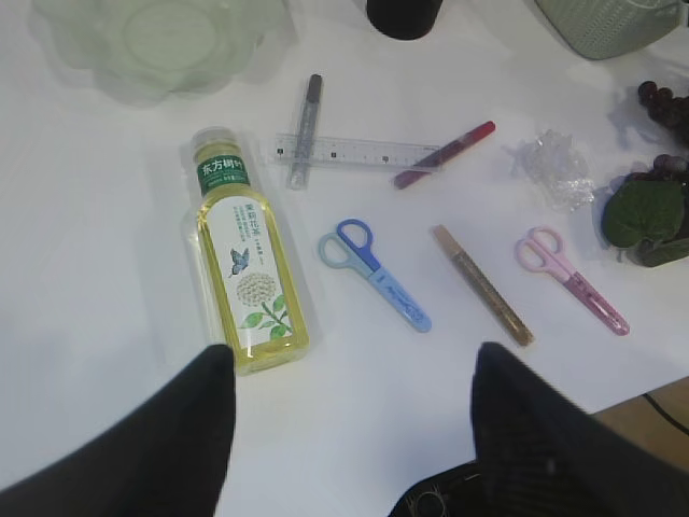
Tell me the gap between the fingertips and the bottle at (262, 318).
Answer:
26.6 cm
How far is it, along the gripper's heading, from the fingertips to the scissors at (360, 259)?
Answer:
32.9 cm
For this frame, decide whether the end effector is aligned with the ruler to within 5 cm. Yes or no?
Answer:
yes
I want to know how far the ruler is from the camera.
Answer:
50.7 cm
Can you tell me the distance from the gripper's fingers to the pen at (481, 285)?
Answer:
36.9 cm
Need the left-right offset of the scissors at (360, 259) wrt the fingertips.
Answer:
0.9 cm right
